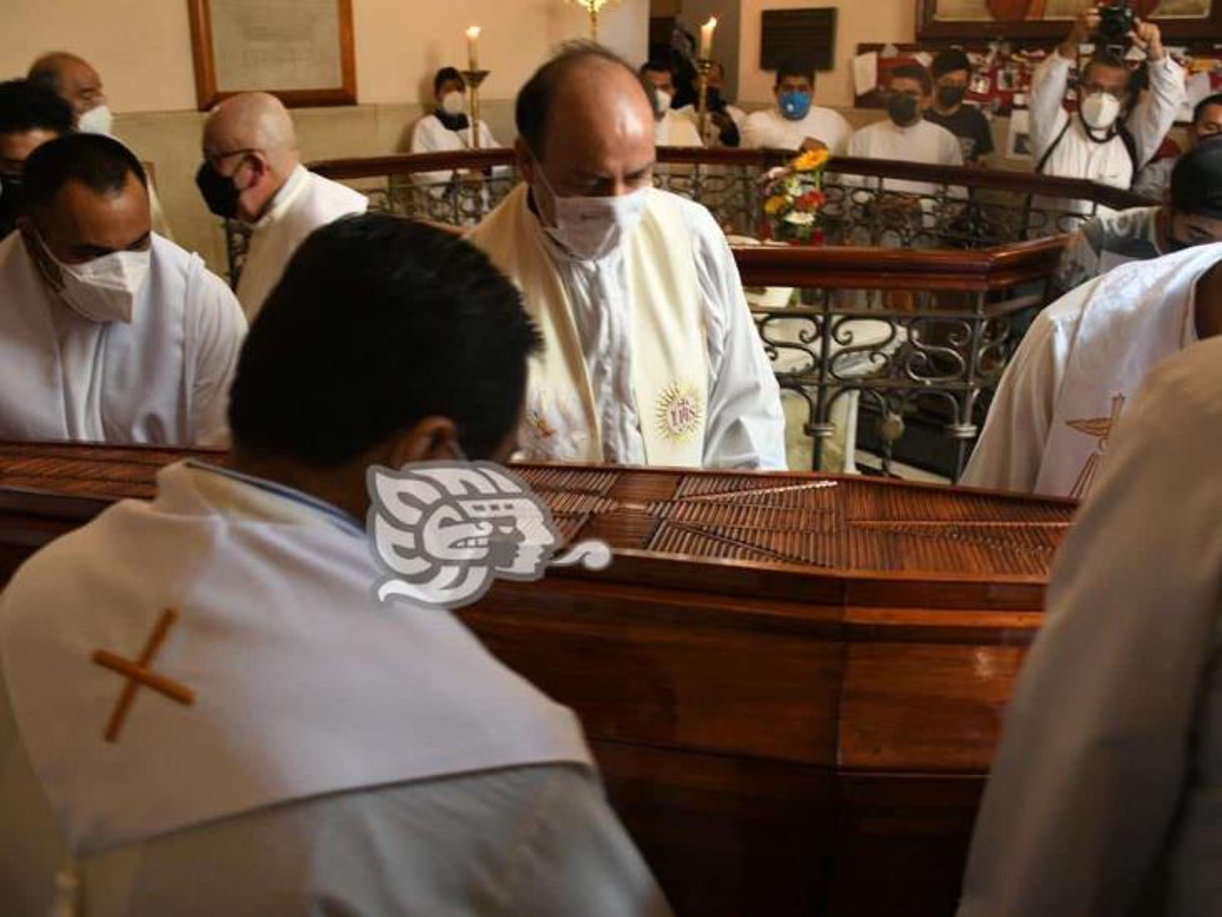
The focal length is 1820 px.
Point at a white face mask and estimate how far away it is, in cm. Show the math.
Location: (593, 219)
Opposite edges: (545, 226), (640, 221)
Span in the image = sqrt((640 - 545)^2 + (226 - 221)^2) = 95 px
Physical span: about 16.8 cm
Distance = focal length * physical span / span in the image = 1820 * 16.8 / 95 = 321.9 cm
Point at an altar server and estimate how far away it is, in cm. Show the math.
Location: (626, 288)
Opposite edges: (546, 64), (690, 465)
Span in the image = sqrt((690 - 546)^2 + (465 - 64)^2) = 426 px
Physical span: about 78.1 cm
Distance = focal length * physical span / span in the image = 1820 * 78.1 / 426 = 333.7 cm
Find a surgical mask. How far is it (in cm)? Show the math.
Location: (102, 284)
Opposite edges: (60, 284), (147, 279)
Span in the image = sqrt((147 - 60)^2 + (284 - 279)^2) = 87 px
Physical span: about 15.5 cm
Distance = focal length * physical span / span in the image = 1820 * 15.5 / 87 = 324.3 cm
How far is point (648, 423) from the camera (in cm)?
336.2
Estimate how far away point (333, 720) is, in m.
2.117
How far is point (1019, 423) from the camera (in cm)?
318.3
